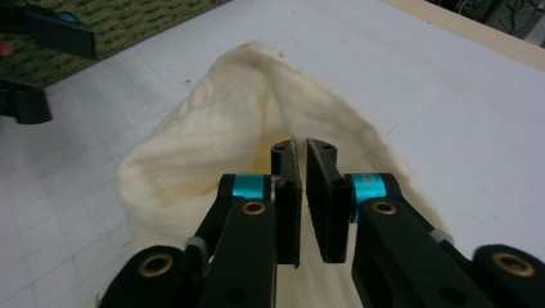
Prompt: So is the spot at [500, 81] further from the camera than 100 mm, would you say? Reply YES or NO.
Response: YES

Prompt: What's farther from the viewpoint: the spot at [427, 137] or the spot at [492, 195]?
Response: The spot at [427, 137] is further.

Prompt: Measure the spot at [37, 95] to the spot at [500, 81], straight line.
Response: That's roughly 337 mm.

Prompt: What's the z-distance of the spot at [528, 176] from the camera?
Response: That's 188 mm.

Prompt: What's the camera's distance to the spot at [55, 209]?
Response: 194 mm from the camera.

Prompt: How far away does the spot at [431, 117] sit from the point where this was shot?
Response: Maybe 223 mm.

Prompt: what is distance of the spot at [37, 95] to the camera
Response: The spot at [37, 95] sits about 144 mm away.

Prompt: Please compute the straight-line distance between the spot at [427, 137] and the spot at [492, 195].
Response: I get 56 mm.

